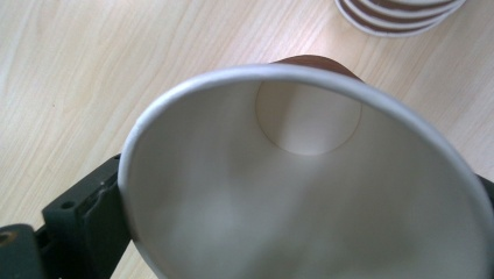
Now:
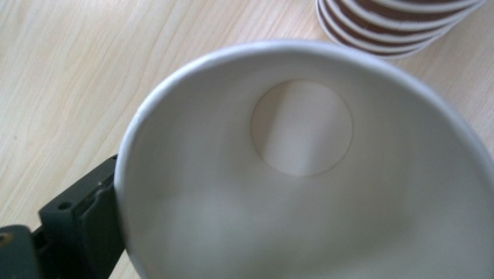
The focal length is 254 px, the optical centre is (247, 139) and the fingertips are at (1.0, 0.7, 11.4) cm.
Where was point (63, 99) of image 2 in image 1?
[96, 71]
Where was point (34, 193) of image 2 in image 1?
[69, 155]
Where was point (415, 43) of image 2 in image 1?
[426, 18]
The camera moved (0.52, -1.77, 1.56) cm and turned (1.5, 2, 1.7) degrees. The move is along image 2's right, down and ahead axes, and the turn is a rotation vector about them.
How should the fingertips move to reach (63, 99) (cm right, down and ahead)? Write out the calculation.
Match in image 1: (96, 71)
Lens distortion: small
With the camera's turn undone = (96, 71) rotated by (-1.5, -2, -1.7) degrees = (83, 81)
Disparity in x = 83 - 63 = 20 px
Pixels from centre = 83 - 247 = -164 px
Depth = (focal length * move right - pixels from centre * move ahead) / disparity = (254 * 0.52 - (-164) * 1.56) / 20 = (132.08 - (-255.84)) / 20 = 387.92 / 20 = 19.4 cm
Right of the camera ~ -14.2 cm
Down from the camera ~ -3.1 cm
From the fingertips = (right, down, depth) - fingertips = (-14.2, -3.1, 19.4) - (1.0, 0.7, 11.4) = (-15.2, -3.8, 8.0) cm
If I closed now, would that point be between the fingertips? no
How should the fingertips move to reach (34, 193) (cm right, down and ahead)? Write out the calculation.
Match in image 1: (69, 155)
Lens distortion: small
With the camera's turn undone = (69, 155) rotated by (-1.5, -2, -1.7) degrees = (56, 168)
Disparity in y = 168 - 193 = -25 px
Pixels from centre = 168 - 139 = 29 px
Depth = (focal length * move down - pixels from centre * move ahead) / disparity = (254 * (-1.77) - 29 * 1.56) / (-25) = (-449.58 - 45.24) / (-25) = -494.82 / (-25) = 19.8 cm
Right of the camera ~ -16.8 cm
Down from the camera ~ 4.3 cm
From the fingertips = (right, down, depth) - fingertips = (-16.8, 4.3, 19.8) - (1.0, 0.7, 11.4) = (-17.8, 3.6, 8.4) cm
If I closed now, would that point be between the fingertips? no
